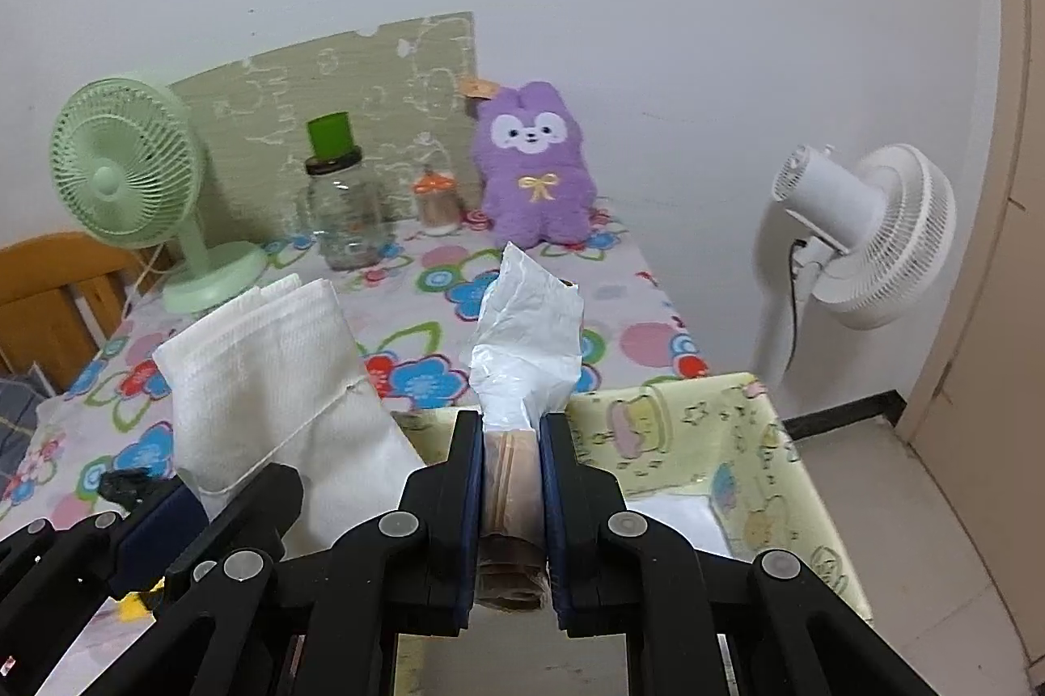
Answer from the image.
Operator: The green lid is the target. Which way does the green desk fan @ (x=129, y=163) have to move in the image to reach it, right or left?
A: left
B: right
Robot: B
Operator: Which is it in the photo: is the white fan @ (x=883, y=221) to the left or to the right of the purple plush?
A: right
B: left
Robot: A
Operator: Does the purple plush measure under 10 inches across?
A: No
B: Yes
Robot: B
